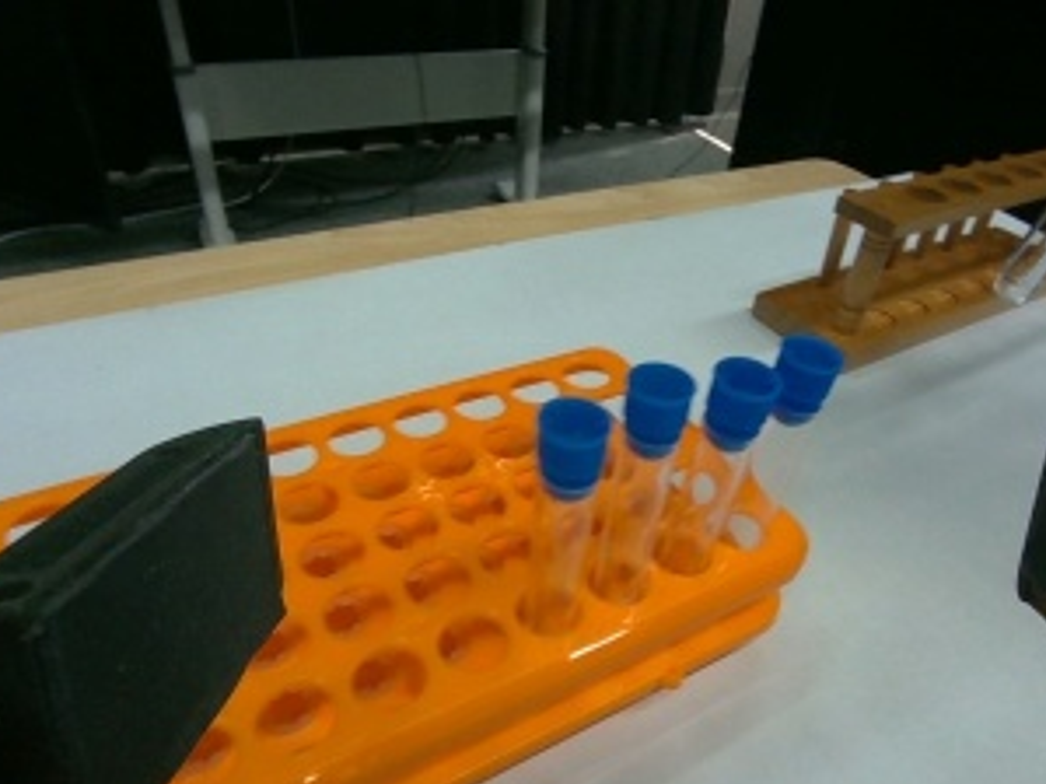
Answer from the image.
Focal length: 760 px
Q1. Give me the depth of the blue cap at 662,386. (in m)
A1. Roughly 0.176 m.

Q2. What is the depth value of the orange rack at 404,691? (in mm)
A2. Roughly 188 mm.

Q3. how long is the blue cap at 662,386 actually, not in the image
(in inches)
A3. Roughly 0.9 in.

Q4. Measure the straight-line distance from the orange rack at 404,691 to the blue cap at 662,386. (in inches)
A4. Roughly 3.9 in.

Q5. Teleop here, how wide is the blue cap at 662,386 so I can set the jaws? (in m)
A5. Roughly 0.015 m.

